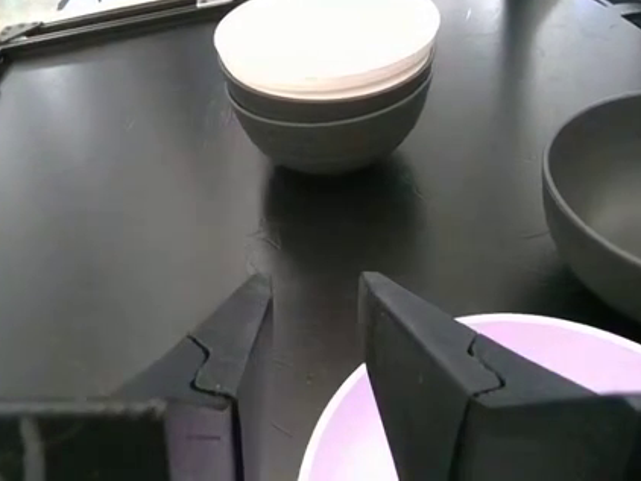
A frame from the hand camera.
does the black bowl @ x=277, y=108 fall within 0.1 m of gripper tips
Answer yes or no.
No
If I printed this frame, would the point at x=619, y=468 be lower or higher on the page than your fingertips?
Lower
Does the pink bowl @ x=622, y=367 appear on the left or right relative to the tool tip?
Right
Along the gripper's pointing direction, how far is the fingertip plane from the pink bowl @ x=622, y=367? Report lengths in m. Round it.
About 0.05 m
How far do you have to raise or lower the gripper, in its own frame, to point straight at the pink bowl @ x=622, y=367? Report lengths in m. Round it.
0.05 m down
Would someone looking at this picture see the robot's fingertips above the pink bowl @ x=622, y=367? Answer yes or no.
Yes
